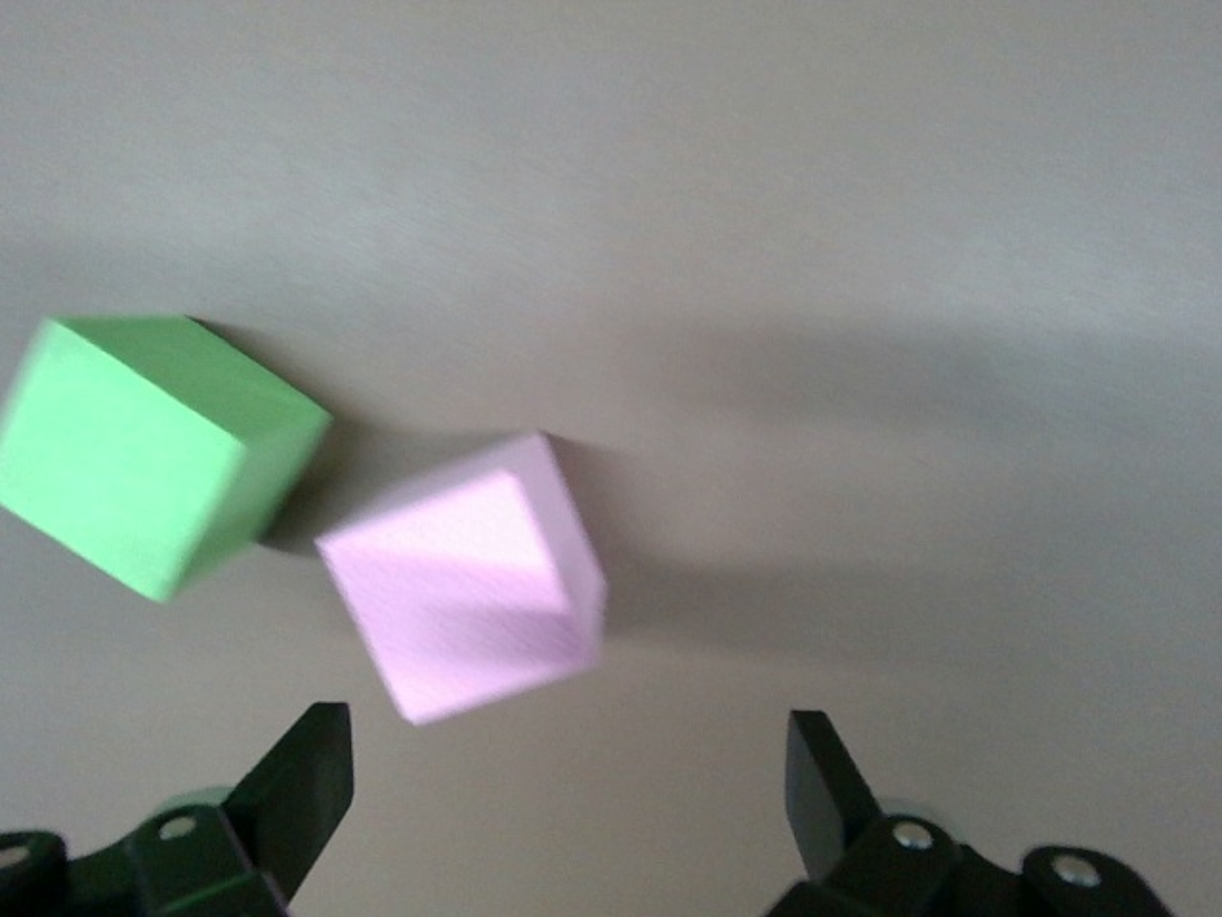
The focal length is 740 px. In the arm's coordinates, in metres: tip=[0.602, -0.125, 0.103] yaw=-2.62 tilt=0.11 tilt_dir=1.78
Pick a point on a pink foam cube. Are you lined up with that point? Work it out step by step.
Pink foam cube: at (468, 597)
Going straight down, the gripper lands at: (586, 652)
Error right in the picture ≈ -0.033 m
Error up in the picture ≈ 0.017 m
Picture right, in the arm's axes = (cos(yaw), sin(yaw)) = (cos(-2.62), sin(-2.62)) = (-0.867, -0.498)
Picture up, in the arm's axes = (-sin(yaw), cos(yaw)) = (0.498, -0.867)
Move = error right × picture right + error up × picture up = -0.033 × (-0.867, -0.498) + 0.017 × (0.498, -0.867) = (0.037, 0.002) m
New position = tip + move = (0.602, -0.125) + (0.037, 0.002) = (0.639, -0.123) m
Distance to move = √(0.037² + 0.002²) = 0.037 m
Lined up (within 0.02 m)? 0.037 ≥ 0.02, so no
